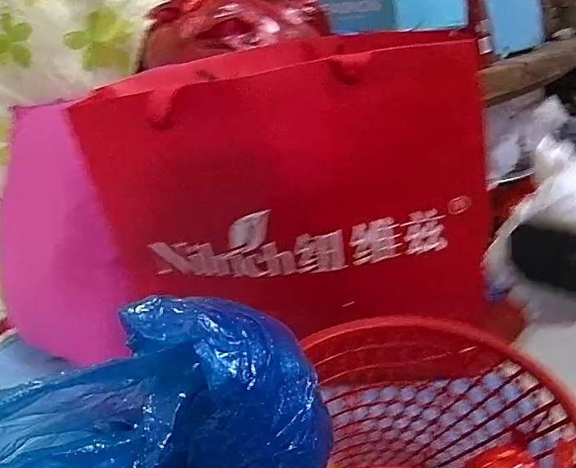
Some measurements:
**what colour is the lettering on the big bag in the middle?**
the lettering is a silvery white.

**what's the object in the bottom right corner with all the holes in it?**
a red plastic basket

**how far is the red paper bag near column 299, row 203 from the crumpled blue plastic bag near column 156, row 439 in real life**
~32.2cm

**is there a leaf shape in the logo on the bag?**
yes, there's a small leaf shape above the letters.

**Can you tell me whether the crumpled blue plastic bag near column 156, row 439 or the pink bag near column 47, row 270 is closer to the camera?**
The crumpled blue plastic bag

